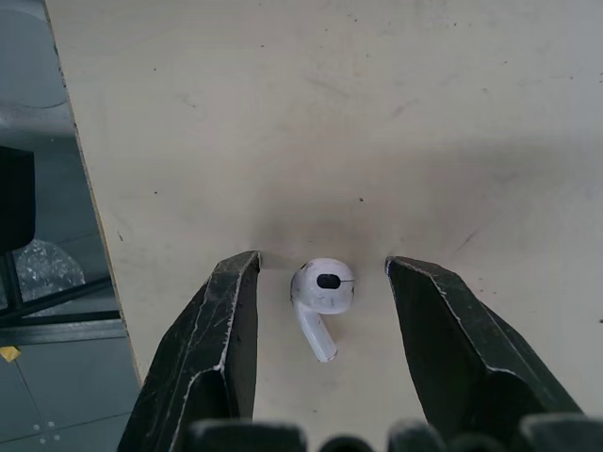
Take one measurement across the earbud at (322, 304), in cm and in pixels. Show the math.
Physical size ≈ 3.1 cm
Edge pixels: (322, 258), (322, 361)
Size in the image = 361 - 258 = 103 px
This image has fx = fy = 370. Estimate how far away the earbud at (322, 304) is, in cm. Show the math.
Distance from the camera = focal length * physical size / size in the image = 370 * 3.1 / 103 = 11.1 cm
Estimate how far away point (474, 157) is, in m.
0.108
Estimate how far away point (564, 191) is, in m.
0.107
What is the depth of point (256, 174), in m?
0.104
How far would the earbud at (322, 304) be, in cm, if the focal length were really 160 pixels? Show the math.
Distance from the camera = focal length * physical size / size in the image = 160 * 3.1 / 103 = 4.8 cm
